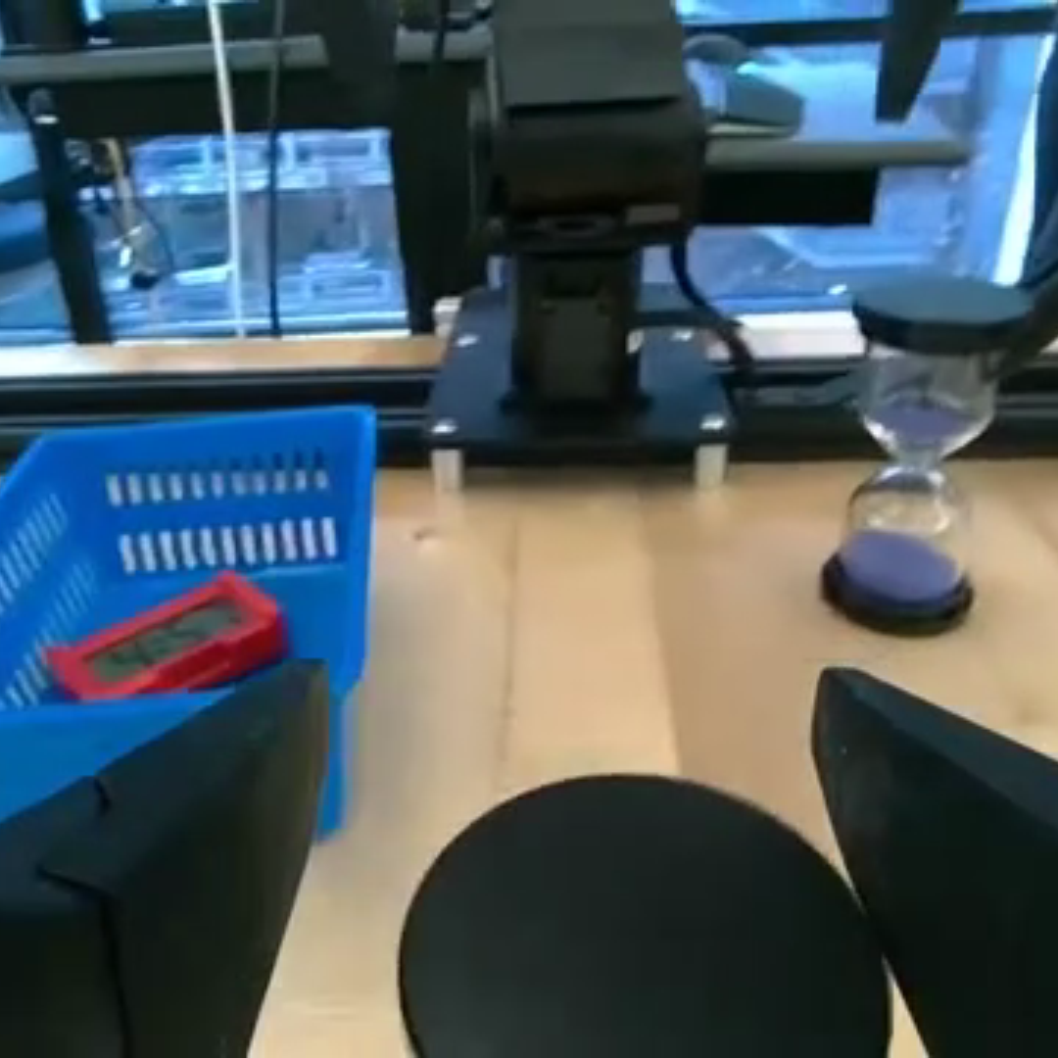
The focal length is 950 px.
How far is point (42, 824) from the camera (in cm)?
6.6
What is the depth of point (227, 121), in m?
0.752
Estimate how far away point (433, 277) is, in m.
0.755
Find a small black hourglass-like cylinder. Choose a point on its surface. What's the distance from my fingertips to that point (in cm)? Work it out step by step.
Where the fingertips would meet: at (567, 705), depth: about 11.0 cm
Small black hourglass-like cylinder: at (624, 900), depth: about 9.6 cm
Forward = object depth - fingertip depth = 9.6 - 11.0 = -1.4 cm
Right of the fingertips: about 0.5 cm
Down from the fingertips: about 1.8 cm
Total distance = sqrt(forward^2 + right^2 + down^2) = sqrt((-1.4)^2 + 0.5^2 + 1.8^2) = 2.3 cm
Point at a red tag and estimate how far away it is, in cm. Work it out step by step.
Location: (166, 639)
Edge pixels: (69, 696), (277, 606)
Size in pixels = sqrt((277 - 69)^2 + (696 - 606)^2) = 227 px
Actual size: about 6.3 cm
Distance from the camera = focal length * actual size / size in pixels = 950 * 6.3 / 227 = 26.4 cm
